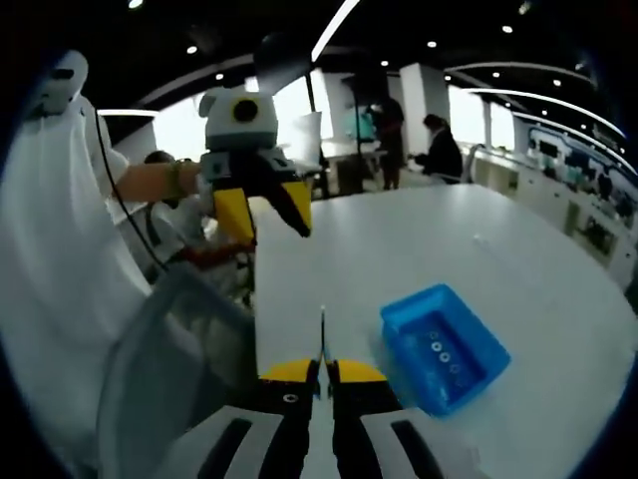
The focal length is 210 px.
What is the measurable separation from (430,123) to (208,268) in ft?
7.205

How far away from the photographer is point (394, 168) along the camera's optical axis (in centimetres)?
247.2

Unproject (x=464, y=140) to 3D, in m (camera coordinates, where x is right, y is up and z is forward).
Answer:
(3.463, 2.805, 3.709)

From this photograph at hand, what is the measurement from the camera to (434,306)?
0.306 meters

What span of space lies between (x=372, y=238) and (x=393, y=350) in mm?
324

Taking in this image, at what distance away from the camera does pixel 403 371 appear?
24.1 centimetres

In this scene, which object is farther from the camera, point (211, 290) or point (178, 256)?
point (178, 256)

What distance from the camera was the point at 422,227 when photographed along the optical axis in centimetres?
56.0

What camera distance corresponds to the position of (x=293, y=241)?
56.2 cm

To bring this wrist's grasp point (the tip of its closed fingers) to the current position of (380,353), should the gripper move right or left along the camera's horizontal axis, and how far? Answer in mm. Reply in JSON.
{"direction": "right", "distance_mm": 80}

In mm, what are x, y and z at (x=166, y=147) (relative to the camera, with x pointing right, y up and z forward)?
(-3331, 2324, 3179)

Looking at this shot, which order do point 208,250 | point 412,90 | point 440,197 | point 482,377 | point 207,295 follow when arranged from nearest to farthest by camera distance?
point 482,377
point 207,295
point 440,197
point 208,250
point 412,90

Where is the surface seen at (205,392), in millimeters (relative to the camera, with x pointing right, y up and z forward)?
(-152, -180, 203)

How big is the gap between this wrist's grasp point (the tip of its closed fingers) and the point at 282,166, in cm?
15.7

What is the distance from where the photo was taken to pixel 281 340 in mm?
309

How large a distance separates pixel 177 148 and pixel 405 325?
4984 millimetres

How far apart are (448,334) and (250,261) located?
2.678ft

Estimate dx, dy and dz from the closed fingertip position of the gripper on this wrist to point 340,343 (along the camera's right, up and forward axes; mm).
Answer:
(24, -70, 170)

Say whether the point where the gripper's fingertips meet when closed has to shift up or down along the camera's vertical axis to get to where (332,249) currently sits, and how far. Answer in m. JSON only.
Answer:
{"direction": "up", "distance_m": 0.074}

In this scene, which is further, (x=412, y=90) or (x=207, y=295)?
(x=412, y=90)

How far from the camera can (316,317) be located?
343mm

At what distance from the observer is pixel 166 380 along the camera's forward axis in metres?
0.172

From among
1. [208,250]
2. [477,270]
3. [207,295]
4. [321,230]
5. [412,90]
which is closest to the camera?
[207,295]

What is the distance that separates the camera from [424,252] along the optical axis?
0.456m

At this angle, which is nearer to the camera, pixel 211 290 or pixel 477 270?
pixel 211 290

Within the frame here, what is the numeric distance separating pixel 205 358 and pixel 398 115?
8.959ft

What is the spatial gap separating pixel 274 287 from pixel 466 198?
0.851 metres
